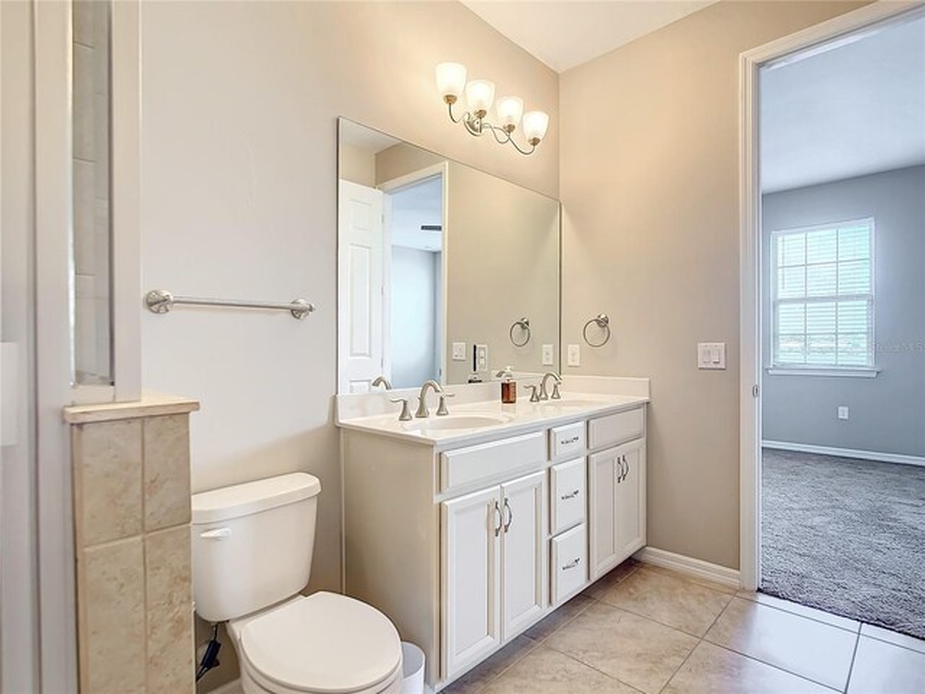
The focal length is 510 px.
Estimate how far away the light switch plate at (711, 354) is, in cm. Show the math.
Edge pixels: (697, 356), (725, 356)
Physical span ~ 13.1 cm
Apparent span = 725 - 697 = 28 px
Distance from the camera = focal length * physical span / apparent span = 510 * 13.1 / 28 = 238.6 cm
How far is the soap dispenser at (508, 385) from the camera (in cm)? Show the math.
Edge pixels: (506, 366), (512, 404)
Physical span ~ 17.9 cm
Apparent span = sqrt((512 - 506)**2 + (404 - 366)**2) = 38 px
Distance from the camera = focal length * physical span / apparent span = 510 * 17.9 / 38 = 240.2 cm
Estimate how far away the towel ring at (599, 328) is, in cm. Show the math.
Edge pixels: (597, 314), (597, 348)
Physical span ~ 17.7 cm
Apparent span = 348 - 314 = 34 px
Distance from the camera = focal length * physical span / apparent span = 510 * 17.7 / 34 = 265.5 cm
